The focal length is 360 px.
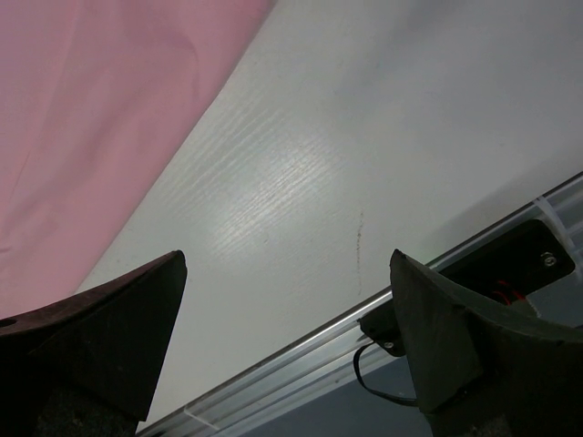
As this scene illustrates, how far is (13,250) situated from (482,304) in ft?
1.452

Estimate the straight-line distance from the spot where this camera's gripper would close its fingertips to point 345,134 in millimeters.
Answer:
161

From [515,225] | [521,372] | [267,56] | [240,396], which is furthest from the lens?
[240,396]

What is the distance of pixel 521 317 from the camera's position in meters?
0.081

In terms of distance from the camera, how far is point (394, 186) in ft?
0.985

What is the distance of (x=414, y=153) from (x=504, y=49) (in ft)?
0.297

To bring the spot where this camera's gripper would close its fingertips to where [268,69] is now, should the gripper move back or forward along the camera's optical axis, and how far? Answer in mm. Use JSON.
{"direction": "forward", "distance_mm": 110}

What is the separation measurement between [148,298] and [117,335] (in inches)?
0.76

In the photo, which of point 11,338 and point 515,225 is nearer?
point 11,338

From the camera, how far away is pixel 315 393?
45.9cm

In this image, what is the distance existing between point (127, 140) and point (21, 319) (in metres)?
0.246

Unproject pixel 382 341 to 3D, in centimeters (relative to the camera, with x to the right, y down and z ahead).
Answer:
(9.1, 13.6, 38.9)

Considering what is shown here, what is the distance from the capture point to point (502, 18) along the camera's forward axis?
23.2 cm

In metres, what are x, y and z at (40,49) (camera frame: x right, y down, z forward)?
(-0.192, -0.124, 0.263)

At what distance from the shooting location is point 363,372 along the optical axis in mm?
428

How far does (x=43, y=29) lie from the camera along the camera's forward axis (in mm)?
256

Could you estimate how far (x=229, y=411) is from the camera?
1.635 feet

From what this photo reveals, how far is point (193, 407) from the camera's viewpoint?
1.647ft

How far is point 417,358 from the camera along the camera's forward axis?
0.116 meters

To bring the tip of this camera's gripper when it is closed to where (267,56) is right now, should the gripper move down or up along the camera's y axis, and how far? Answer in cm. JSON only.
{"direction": "up", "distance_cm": 13.3}

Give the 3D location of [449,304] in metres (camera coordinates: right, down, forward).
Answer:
(0.038, 0.022, 0.091)

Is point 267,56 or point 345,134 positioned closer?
point 267,56

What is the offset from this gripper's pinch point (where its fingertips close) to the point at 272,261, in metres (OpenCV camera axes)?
(-0.020, 0.026, 0.204)

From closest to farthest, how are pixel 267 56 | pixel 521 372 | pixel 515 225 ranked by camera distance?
pixel 521 372
pixel 267 56
pixel 515 225

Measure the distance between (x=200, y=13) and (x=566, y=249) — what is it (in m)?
0.354

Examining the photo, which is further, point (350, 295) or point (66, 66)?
point (350, 295)

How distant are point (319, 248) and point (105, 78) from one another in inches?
8.91
